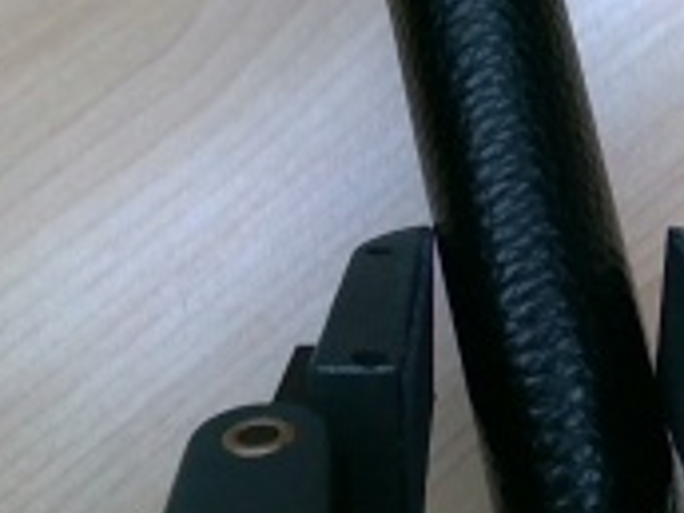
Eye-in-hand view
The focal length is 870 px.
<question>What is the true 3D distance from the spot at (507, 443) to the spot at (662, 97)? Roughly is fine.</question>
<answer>118 mm</answer>
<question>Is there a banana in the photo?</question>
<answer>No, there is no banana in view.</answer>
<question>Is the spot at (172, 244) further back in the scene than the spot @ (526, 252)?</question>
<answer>Yep</answer>
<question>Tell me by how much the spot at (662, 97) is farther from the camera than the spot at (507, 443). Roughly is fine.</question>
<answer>89 mm</answer>
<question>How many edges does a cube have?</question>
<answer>A cube has 12 edges.</answer>
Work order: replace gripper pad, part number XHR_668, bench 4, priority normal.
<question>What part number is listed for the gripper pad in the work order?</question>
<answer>The part number listed is XHR_668.</answer>
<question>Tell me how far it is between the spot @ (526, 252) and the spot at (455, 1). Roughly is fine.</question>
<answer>34 mm</answer>
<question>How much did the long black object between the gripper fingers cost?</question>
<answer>Can't tell from the photo.</answer>
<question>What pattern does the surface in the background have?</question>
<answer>A light wood grain.</answer>
